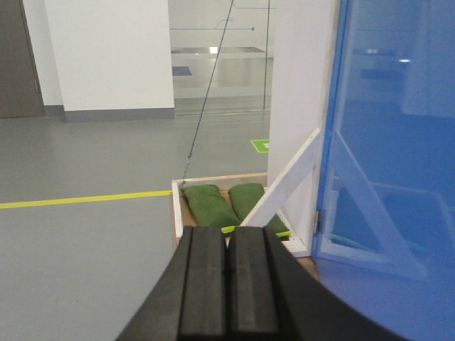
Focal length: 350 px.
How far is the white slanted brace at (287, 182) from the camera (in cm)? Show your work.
True size: about 8.4 cm
Endpoints: (278, 175), (295, 188)
Size in pixels = sqrt((295 - 278)^2 + (188 - 175)^2) = 21 px
Distance from the camera = focal length * true size / size in pixels = 350 * 8.4 / 21 = 140.0 cm
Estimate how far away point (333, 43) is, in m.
1.137
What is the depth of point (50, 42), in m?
3.205
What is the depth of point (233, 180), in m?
2.001
